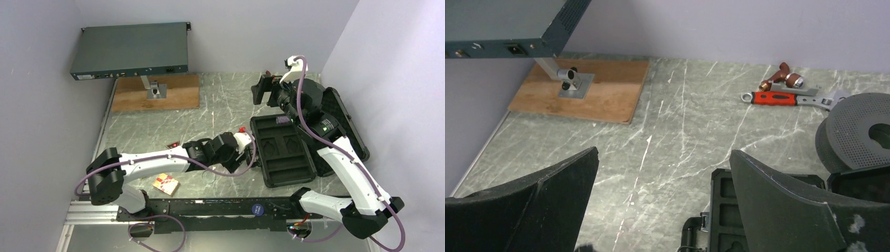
The depth of the red-handled wrench located at [781, 98] is 56.4 cm.
Seen from the camera, of the point at [742, 208] and the point at [839, 92] the further one is the point at [839, 92].
Seen from the camera, the point at [763, 92] lies at a depth of 58.2 cm.
The point at [772, 12] sits 50.8 cm from the camera.
Looking through the camera, the point at [664, 110] is about 63.1 cm away.
